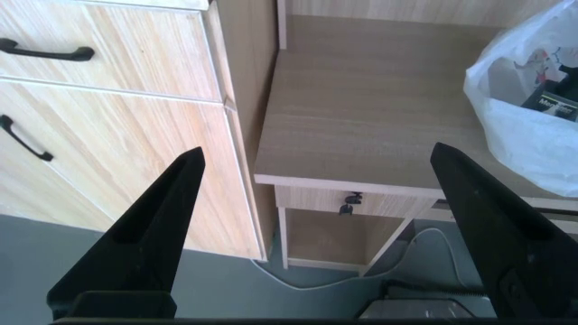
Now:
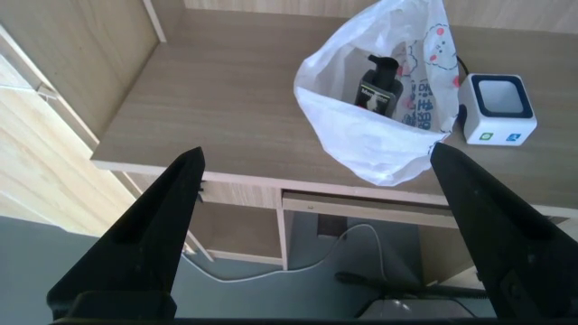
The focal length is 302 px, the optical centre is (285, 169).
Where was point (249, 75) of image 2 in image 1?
[384, 83]
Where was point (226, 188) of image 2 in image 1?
[377, 199]
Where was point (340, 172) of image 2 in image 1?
[513, 183]
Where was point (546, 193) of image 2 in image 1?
out of view
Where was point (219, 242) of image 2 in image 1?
[298, 250]
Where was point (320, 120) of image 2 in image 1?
[514, 132]
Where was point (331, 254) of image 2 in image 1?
[404, 259]
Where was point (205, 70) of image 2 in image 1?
[337, 79]
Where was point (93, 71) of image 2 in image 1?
[250, 82]
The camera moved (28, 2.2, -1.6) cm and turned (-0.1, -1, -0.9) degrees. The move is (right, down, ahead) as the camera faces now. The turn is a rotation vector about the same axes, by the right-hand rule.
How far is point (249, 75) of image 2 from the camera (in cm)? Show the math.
Same point in image 1: (384, 83)
Lens distortion: small
Without the rotation = (384, 83) rotated by (0.1, 1, 0.9) degrees = (391, 84)
Parallax in x = 391 - 249 = 142 px
Pixels from centre = 391 - 285 = 106 px
Depth = (focal length · move right - pixels from centre · move ahead) / parallax = (302 · 28 - 106 · (-1.6)) / 142 = (8456 - (-169.6)) / 142 = 8625.6 / 142 = 60.7 cm
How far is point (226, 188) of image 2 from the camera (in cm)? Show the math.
Same point in image 1: (377, 199)
Lens distortion: small
Without the rotation = (377, 199) rotated by (0.1, 1, 0.9) degrees = (382, 200)
Parallax in x = 382 - 226 = 156 px
Pixels from centre = 382 - 285 = 97 px
Depth = (focal length · move right - pixels from centre · move ahead) / parallax = (302 · 28 - 97 · (-1.6)) / 156 = (8456 - (-155.2)) / 156 = 8611.2 / 156 = 55.2 cm
